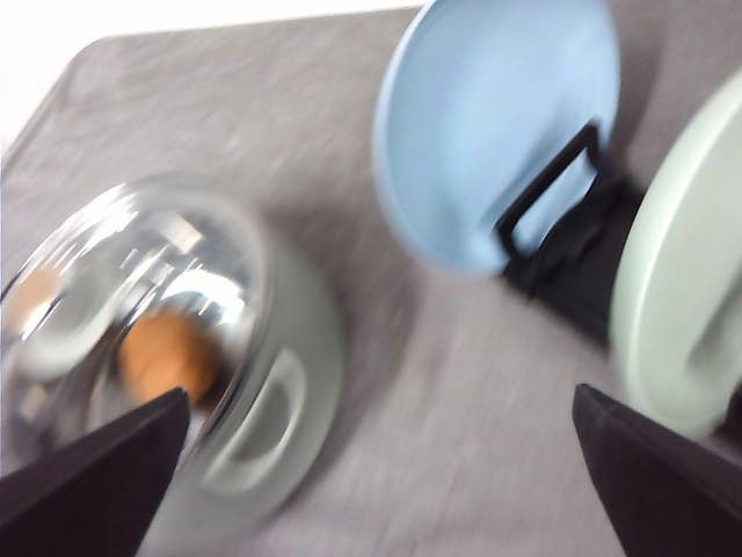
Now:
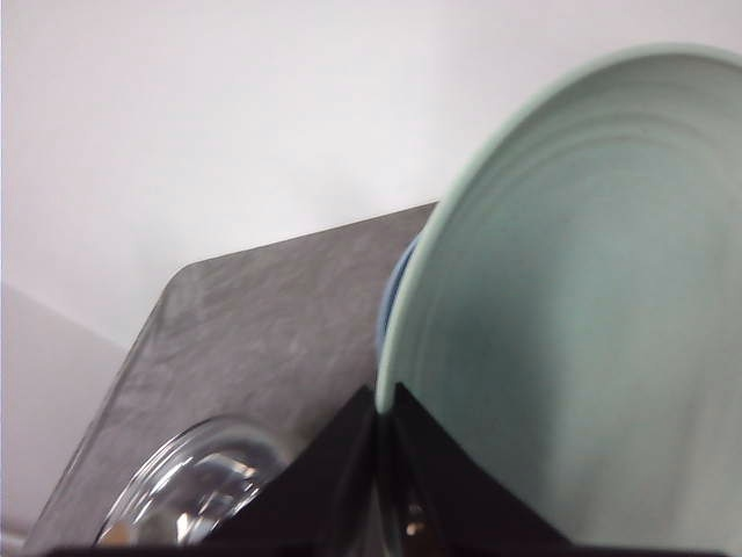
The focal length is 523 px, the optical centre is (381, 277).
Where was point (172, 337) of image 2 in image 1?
[80, 115]
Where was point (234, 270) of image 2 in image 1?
[162, 51]
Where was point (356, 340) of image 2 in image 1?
[311, 141]
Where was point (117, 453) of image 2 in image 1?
[13, 231]
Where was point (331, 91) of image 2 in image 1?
out of view
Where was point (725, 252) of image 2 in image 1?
out of view
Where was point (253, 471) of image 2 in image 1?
[207, 235]
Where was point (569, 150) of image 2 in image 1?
out of view
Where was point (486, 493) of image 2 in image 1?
on the gripper
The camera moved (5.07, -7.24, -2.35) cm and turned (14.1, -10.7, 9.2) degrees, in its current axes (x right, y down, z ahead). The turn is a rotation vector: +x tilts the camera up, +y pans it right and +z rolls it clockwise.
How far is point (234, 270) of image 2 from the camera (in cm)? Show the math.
Match in image 1: (162, 51)
Lens distortion: small
Without the rotation = (162, 51) rotated by (-14.1, 10.7, -9.2) degrees = (260, 225)
Parallax in y = 225 − 270 = -45 px
Pixels from centre = 225 − 277 = -52 px
Depth = (focal length × move down − pixels from centre × move ahead) / parallax = (523 × (-7.24) − (-52) × (-2.35)) / (-45) = (-3786.52 − 122.2) / (-45) = -3908.72 / (-45) = 86.9 cm
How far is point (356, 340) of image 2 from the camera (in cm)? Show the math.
Match in image 1: (311, 141)
Lens distortion: small
Without the rotation = (311, 141) rotated by (-14.1, 10.7, -9.2) degrees = (400, 278)
Parallax in y = 278 − 340 = -62 px
Pixels from centre = 278 − 277 = 1 px
Depth = (focal length × move down − pixels from centre × move ahead) / parallax = (523 × (-7.24) − 1 × (-2.35)) / (-62) = (-3786.52 − (-2.35)) / (-62) = -3784.17 / (-62) = 61.0 cm
